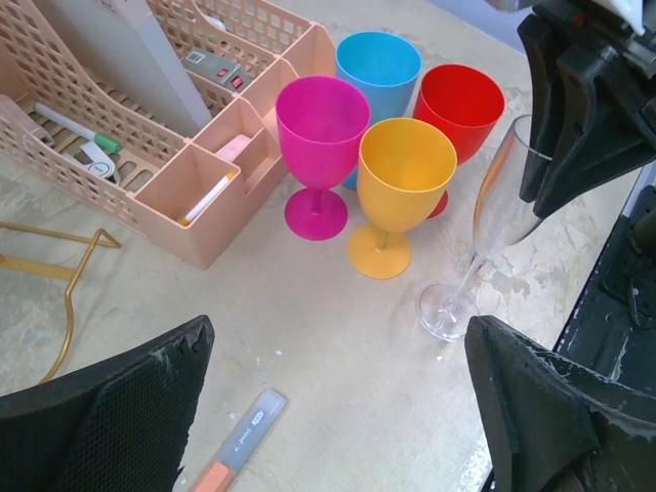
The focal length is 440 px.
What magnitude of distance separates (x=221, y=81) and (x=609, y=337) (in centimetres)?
51.9

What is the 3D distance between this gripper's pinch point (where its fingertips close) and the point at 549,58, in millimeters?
180

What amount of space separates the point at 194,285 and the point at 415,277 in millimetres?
240

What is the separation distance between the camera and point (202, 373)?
14.2cm

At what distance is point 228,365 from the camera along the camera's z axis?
0.439 m

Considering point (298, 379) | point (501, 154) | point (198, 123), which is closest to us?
point (501, 154)

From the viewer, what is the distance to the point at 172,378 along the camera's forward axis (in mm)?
118

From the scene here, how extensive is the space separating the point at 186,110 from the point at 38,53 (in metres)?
0.176

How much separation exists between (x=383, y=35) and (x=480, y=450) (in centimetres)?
42.2

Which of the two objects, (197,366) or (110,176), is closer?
(197,366)

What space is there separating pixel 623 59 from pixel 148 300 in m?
0.446

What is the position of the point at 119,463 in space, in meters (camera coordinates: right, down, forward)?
(-0.042, 0.044, 0.093)

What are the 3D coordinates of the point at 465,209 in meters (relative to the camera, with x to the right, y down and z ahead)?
(0.175, -0.046, 0.545)

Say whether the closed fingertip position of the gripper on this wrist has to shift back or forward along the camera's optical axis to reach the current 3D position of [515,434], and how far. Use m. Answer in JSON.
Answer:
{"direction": "back", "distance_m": 0.043}

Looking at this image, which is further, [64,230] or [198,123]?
[64,230]

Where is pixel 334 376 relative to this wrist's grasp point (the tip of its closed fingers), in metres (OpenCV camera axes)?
(0.000, 0.103, 0.289)

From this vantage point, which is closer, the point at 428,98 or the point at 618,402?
the point at 618,402

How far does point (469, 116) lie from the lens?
0.441m

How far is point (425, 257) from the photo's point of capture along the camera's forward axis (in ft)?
1.667

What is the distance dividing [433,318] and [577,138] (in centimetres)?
28.2

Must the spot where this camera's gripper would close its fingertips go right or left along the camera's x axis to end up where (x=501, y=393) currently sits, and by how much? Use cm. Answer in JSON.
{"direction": "right", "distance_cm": 4.0}

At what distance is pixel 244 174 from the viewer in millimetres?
520

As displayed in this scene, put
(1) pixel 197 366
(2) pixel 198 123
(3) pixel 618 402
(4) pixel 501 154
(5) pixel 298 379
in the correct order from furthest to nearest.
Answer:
(2) pixel 198 123 > (5) pixel 298 379 > (4) pixel 501 154 > (1) pixel 197 366 > (3) pixel 618 402

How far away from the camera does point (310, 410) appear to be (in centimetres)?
42.1

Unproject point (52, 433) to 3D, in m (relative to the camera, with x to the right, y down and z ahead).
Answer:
(-0.044, 0.030, 0.074)

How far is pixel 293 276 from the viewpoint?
0.489 meters

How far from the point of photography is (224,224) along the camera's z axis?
47.0 centimetres
